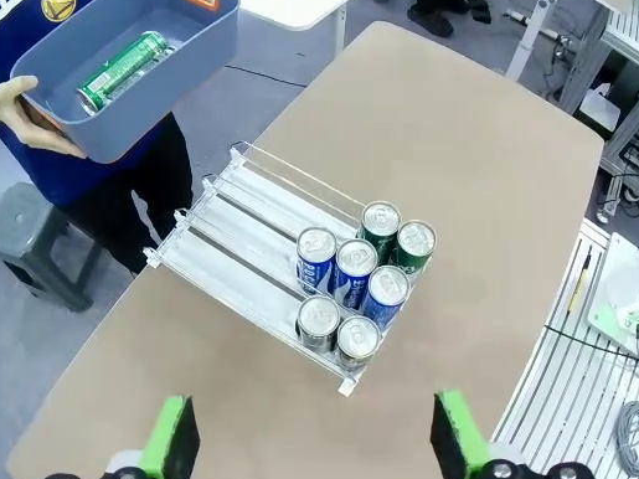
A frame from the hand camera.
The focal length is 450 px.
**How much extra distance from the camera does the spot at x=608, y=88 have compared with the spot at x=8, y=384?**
about 0.292 metres

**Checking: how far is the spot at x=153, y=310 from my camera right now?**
about 0.657 metres

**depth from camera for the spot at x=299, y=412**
about 0.598 metres

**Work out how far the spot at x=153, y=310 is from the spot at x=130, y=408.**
about 0.156 metres

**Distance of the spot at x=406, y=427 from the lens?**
about 0.591 metres

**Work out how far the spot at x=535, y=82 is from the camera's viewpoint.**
about 2.189 metres

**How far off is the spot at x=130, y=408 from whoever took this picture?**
about 0.589 metres

